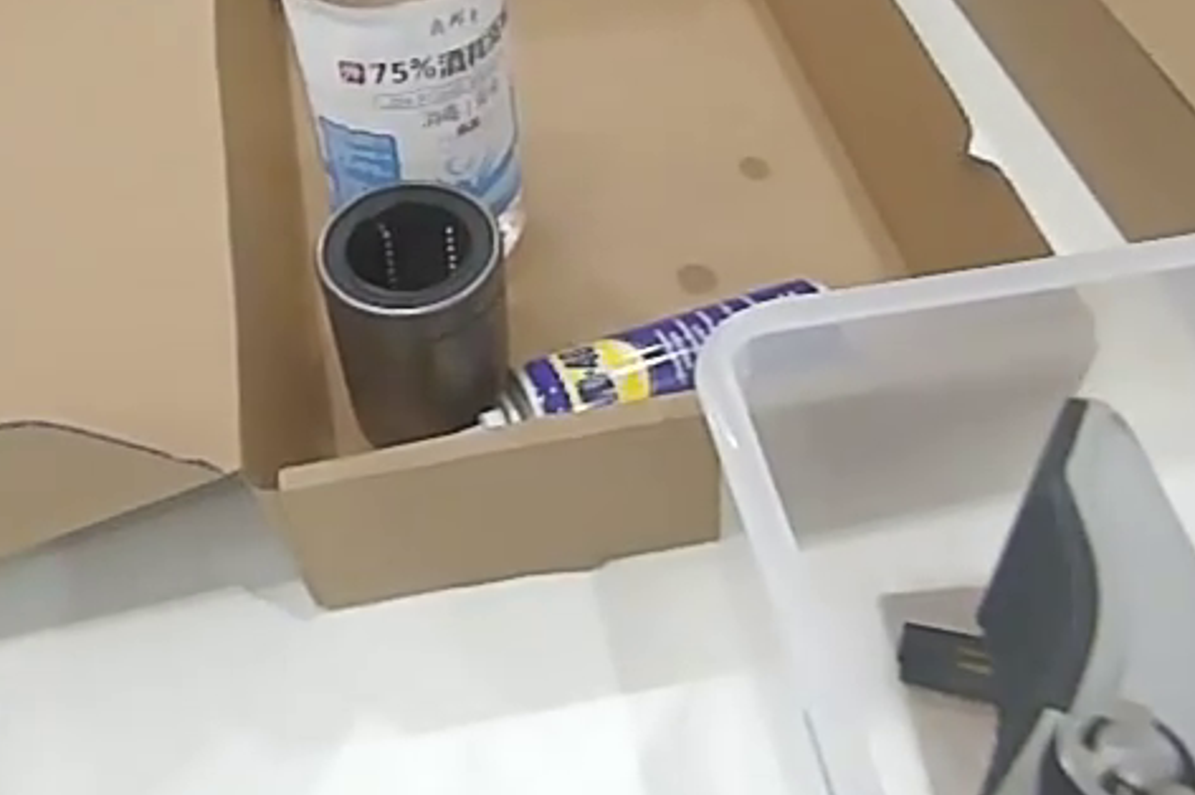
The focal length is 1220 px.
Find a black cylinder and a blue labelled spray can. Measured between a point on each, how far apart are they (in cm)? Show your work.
Black cylinder: pixel (421, 368), depth ≈ 33.1 cm
Blue labelled spray can: pixel (646, 358), depth ≈ 33.1 cm
Offset across the image ≈ 6.1 cm
Depth offset = 33.1 − 33.1 = 0.0 cm
Distance = √(offset across the image² + depth offset²) = √(6.1² + 0.0²) = 6.1 cm
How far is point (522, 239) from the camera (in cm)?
42.2
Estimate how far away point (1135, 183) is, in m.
0.386
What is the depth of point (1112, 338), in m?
0.289
